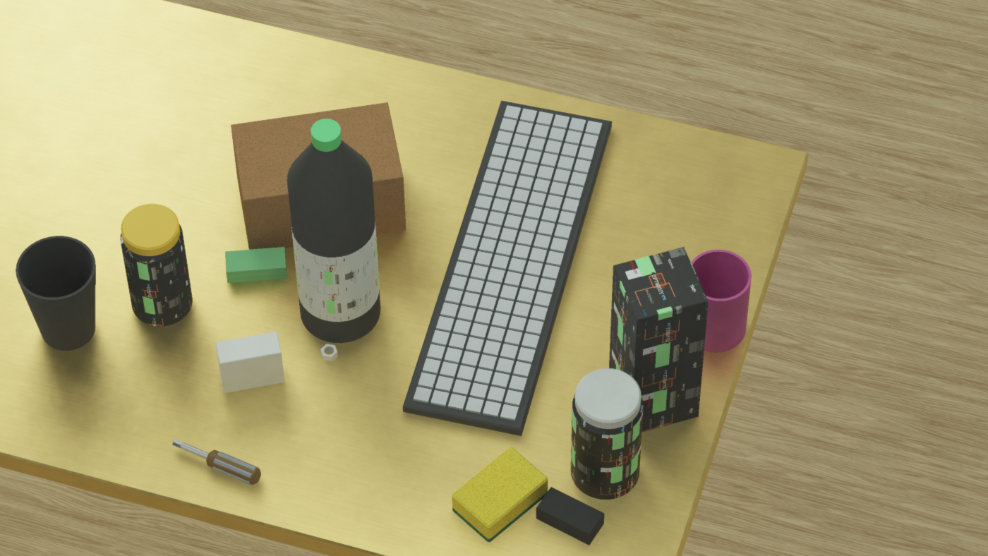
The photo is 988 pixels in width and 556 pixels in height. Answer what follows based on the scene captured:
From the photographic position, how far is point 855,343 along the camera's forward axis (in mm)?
4240

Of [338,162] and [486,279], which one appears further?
[486,279]

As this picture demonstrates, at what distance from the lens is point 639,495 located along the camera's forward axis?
3.178 meters

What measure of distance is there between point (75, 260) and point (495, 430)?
0.486 meters

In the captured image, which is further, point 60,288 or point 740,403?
point 740,403

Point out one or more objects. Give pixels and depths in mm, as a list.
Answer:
- box (250, 362): 3222 mm
- mug (724, 297): 3311 mm

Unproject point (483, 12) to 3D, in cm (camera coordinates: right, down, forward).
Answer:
(-1.5, -40.2, 460.7)

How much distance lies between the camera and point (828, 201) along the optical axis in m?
4.388

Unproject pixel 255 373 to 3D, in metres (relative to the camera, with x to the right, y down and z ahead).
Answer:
(-0.254, 0.102, 3.240)

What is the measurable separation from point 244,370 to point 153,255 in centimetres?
15.5

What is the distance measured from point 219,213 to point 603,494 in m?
0.569

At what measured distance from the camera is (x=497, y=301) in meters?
3.310

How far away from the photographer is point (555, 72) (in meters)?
4.536

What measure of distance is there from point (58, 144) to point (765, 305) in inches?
47.79

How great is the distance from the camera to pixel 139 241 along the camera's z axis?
3.200 m

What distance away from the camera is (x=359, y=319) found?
3.272m

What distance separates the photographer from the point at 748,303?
128.06 inches

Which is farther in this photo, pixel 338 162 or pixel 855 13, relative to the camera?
pixel 855 13
